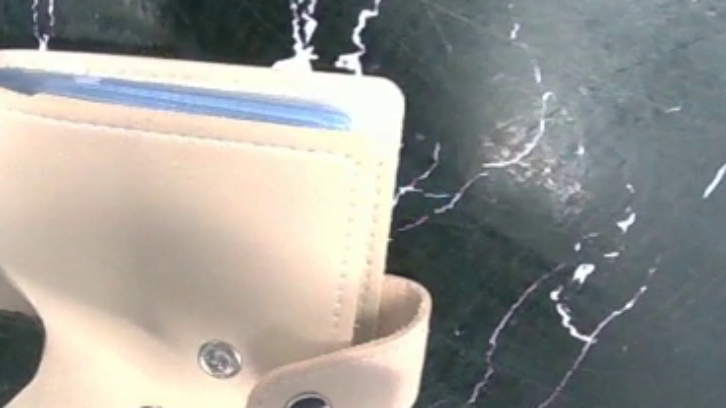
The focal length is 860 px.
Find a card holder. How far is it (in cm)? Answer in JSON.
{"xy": [186, 221], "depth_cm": 15.6}
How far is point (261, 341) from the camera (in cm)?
16.7
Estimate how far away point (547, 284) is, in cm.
18.0
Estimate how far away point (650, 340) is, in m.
0.19
